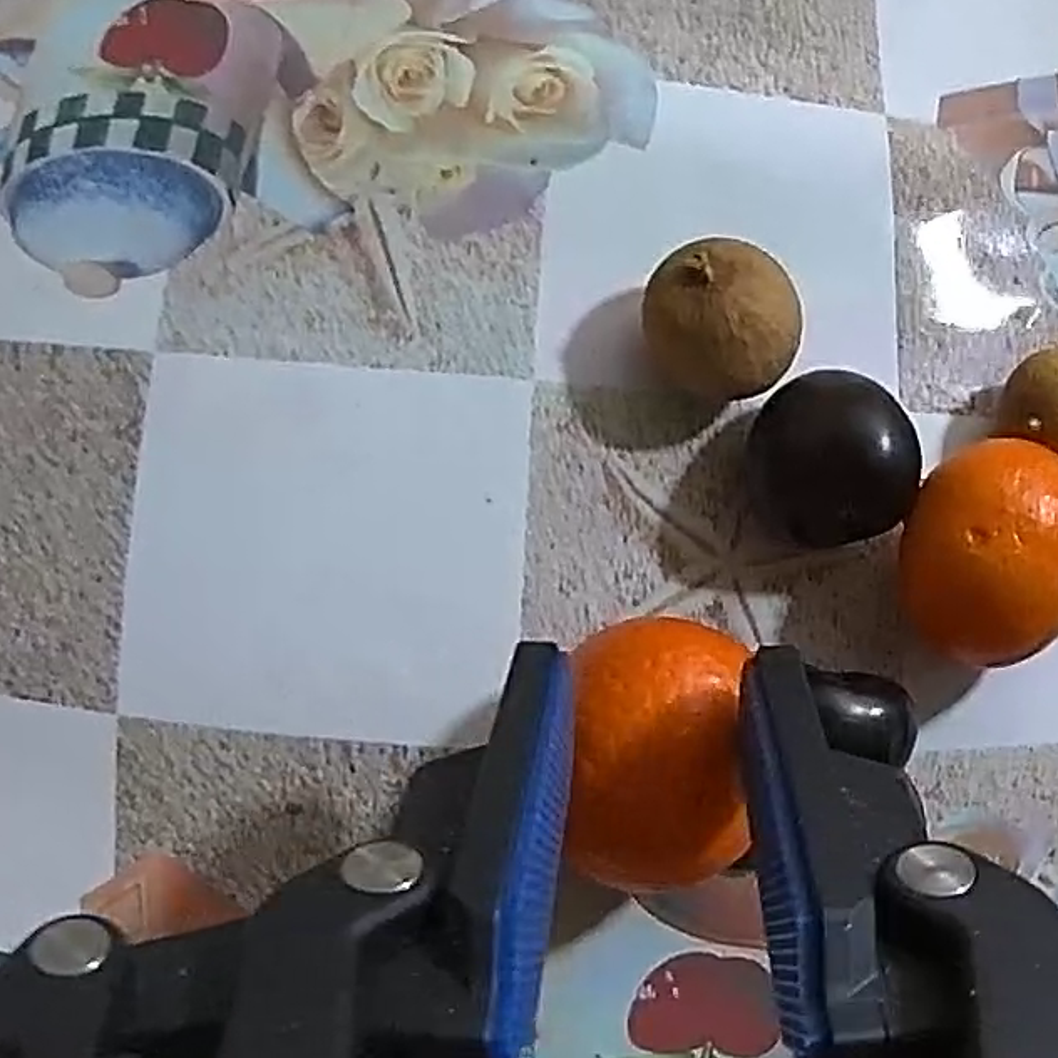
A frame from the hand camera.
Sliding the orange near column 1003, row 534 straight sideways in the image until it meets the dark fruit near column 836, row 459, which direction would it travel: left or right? Left
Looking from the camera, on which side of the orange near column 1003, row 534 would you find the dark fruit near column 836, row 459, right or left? Left
